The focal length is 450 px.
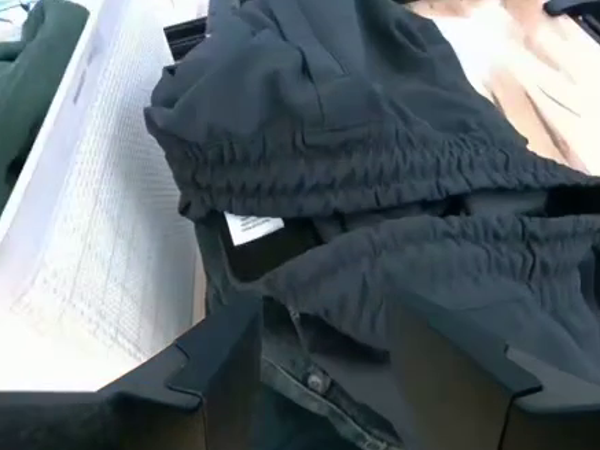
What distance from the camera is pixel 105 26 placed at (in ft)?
0.89

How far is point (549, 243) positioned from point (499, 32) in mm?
457

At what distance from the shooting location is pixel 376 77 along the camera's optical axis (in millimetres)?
242

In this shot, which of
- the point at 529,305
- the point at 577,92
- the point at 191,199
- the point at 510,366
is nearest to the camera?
the point at 510,366

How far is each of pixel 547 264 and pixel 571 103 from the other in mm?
339

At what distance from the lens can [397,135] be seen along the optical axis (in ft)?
0.75

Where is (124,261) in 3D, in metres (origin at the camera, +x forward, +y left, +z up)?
(0.254, 0.103, -0.021)

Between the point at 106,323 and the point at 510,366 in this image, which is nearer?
the point at 510,366

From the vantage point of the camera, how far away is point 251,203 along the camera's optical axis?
0.23 m

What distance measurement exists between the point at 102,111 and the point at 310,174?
5.11 inches

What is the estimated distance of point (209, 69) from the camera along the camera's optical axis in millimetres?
223

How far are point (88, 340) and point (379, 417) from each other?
149 mm

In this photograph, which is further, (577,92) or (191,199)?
(577,92)

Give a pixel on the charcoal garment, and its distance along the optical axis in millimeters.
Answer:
[383,192], 225 millimeters

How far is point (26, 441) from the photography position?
3.3cm

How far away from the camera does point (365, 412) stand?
0.733 feet

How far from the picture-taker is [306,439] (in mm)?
261

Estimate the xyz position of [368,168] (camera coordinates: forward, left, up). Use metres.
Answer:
(0.225, -0.034, 0.028)
